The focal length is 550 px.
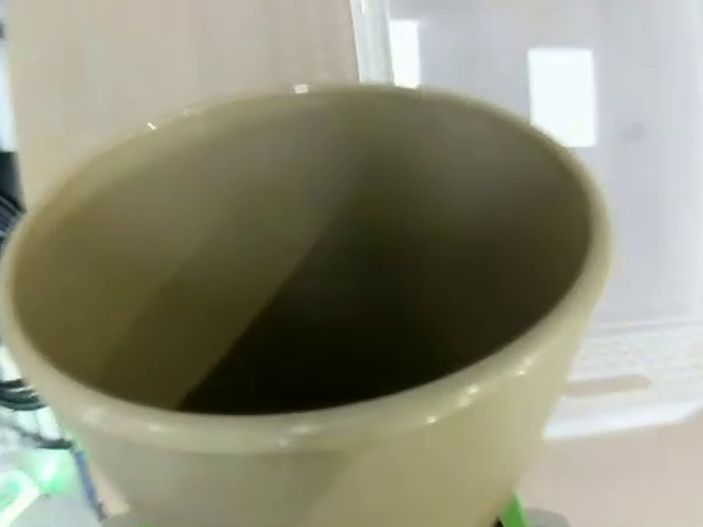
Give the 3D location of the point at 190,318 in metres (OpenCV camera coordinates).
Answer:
(-0.036, 0.012, 0.117)

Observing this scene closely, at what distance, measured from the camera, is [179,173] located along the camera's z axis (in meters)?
0.105

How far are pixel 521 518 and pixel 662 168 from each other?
0.246 metres

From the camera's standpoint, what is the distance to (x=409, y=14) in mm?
260

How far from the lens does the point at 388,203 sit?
4.59 inches

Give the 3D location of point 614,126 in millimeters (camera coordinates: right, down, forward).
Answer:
(141, -75, 268)

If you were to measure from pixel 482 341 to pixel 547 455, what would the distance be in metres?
0.245

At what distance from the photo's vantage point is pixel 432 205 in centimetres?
11.2

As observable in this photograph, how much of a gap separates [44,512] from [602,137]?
613 mm

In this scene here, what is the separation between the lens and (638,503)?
32.5 centimetres

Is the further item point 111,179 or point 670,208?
point 670,208

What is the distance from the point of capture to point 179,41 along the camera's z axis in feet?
0.879

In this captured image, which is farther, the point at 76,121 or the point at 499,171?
the point at 76,121

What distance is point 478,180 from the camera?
0.333 feet

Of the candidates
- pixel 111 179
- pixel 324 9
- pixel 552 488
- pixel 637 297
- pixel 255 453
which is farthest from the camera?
pixel 552 488

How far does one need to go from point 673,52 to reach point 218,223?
27.4cm

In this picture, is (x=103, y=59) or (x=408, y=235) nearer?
(x=408, y=235)

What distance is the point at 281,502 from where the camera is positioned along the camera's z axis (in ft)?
0.176

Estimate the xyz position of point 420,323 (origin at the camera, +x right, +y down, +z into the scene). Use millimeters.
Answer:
(16, 14, 129)

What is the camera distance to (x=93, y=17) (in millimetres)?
265

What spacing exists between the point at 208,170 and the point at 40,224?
38 mm

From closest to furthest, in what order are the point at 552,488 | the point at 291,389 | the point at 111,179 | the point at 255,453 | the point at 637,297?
the point at 255,453 < the point at 111,179 < the point at 291,389 < the point at 637,297 < the point at 552,488

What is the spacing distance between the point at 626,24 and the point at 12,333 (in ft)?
1.004
